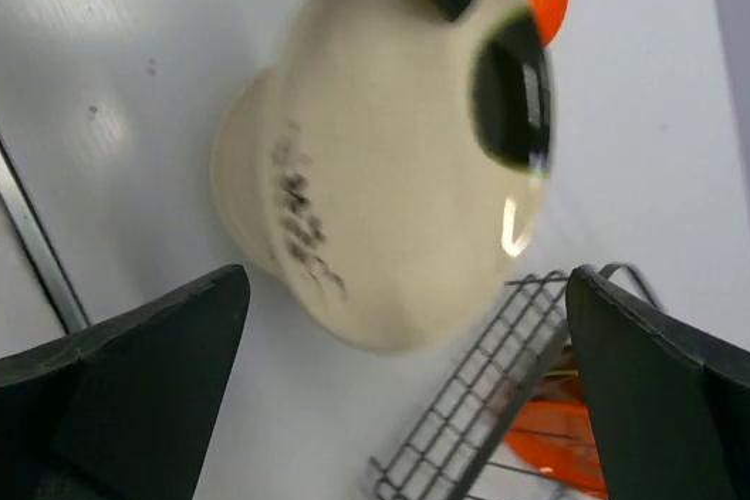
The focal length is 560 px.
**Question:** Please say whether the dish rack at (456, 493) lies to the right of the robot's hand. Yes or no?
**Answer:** Yes

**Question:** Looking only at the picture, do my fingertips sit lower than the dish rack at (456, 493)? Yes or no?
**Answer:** No

